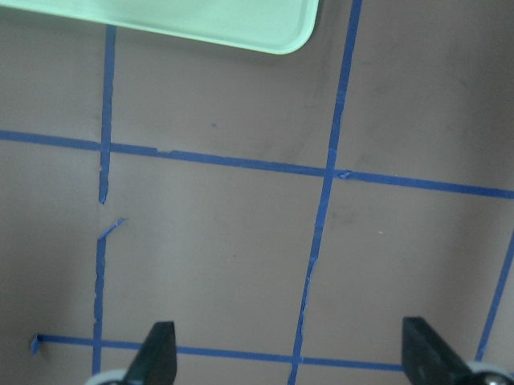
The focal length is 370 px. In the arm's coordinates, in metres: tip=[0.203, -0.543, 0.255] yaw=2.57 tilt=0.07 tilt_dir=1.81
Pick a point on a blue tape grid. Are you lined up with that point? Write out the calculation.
Blue tape grid: pixel (104, 147)
Spot straight below the gripper: (259, 210)
Gap right in the image ≈ -0.164 m
Gap up in the image ≈ 0.073 m
Image right, in the arm's axes = (cos(yaw), sin(yaw)) = (cos(2.57), sin(2.57)) = (-0.841, 0.541)
Image up, in the arm's axes = (-sin(yaw), cos(yaw)) = (-0.541, -0.841)
Move = gap right · image right + gap up · image up = -0.164 · (-0.841, 0.541) + 0.073 · (-0.541, -0.841) = (0.098, -0.150) m
Goal = tip + move = (0.203, -0.543) + (0.098, -0.150) = (0.301, -0.693) m
Distance to move = √(0.098² + (-0.150)²) = 0.179 m
Lined up (within 0.02 m)? 0.179 ≥ 0.02, so no
